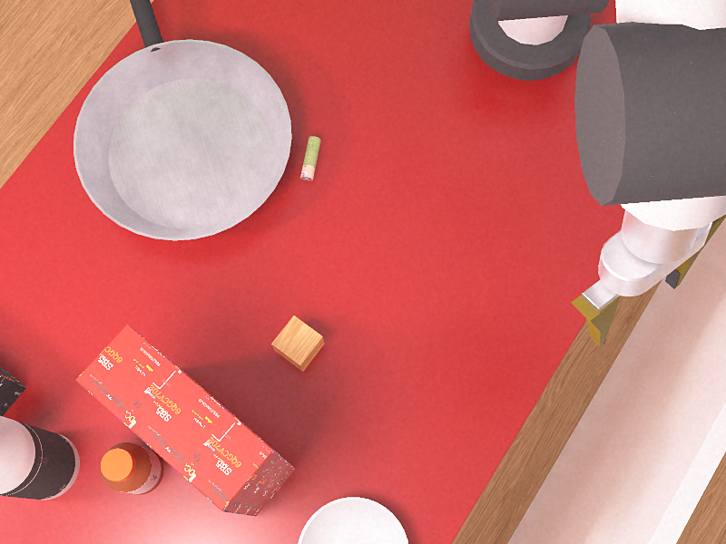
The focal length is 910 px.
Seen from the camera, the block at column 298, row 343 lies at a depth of 94.4 cm.
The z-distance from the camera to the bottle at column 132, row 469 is 85.6 cm.
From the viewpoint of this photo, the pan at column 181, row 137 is 104.7 cm away.
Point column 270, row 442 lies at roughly 95.4 cm from the camera.
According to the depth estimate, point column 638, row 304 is 168.8 cm from the camera.
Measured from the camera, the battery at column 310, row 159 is 102.7 cm away.
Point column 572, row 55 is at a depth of 104.0 cm.
